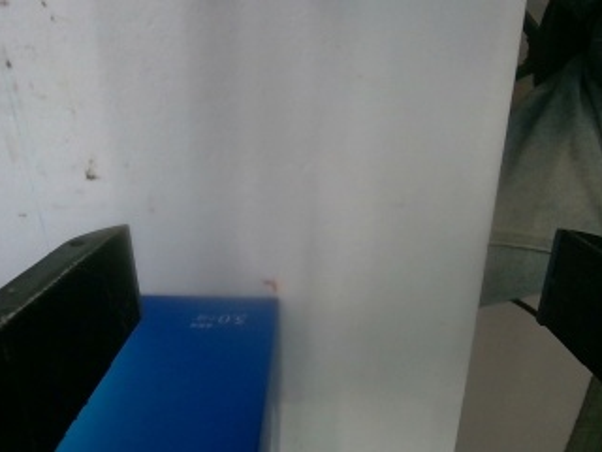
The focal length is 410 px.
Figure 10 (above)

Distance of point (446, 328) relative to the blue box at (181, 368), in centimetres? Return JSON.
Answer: {"answer_cm": 18.5}
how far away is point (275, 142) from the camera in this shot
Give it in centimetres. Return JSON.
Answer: {"answer_cm": 25.0}
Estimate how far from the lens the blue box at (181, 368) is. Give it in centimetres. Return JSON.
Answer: {"answer_cm": 21.7}
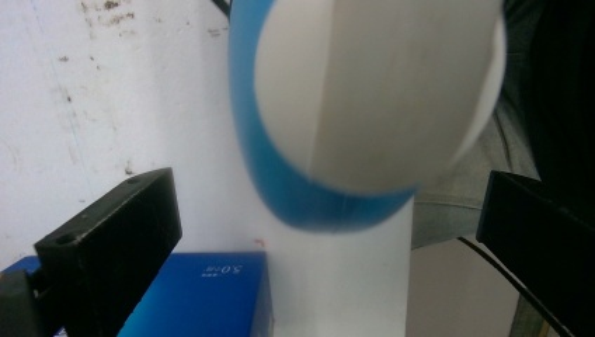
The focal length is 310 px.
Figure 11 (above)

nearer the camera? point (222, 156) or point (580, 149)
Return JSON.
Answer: {"answer": "point (222, 156)"}
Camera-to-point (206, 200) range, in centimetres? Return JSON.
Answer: {"answer_cm": 28.3}
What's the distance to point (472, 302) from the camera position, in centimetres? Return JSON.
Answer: {"answer_cm": 108.1}
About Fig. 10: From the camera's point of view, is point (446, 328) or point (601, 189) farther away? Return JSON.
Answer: {"answer": "point (601, 189)"}
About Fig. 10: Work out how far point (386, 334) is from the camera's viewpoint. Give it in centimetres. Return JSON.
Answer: {"answer_cm": 29.6}
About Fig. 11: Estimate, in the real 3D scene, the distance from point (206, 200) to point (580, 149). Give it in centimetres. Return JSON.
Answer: {"answer_cm": 38.7}
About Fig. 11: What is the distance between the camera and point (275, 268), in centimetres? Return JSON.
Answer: {"answer_cm": 30.4}
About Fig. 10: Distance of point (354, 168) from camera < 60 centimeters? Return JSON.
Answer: {"answer": true}
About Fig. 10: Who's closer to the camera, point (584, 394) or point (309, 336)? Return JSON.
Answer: {"answer": "point (309, 336)"}
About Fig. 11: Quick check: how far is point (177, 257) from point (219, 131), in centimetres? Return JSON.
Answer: {"answer_cm": 13.1}
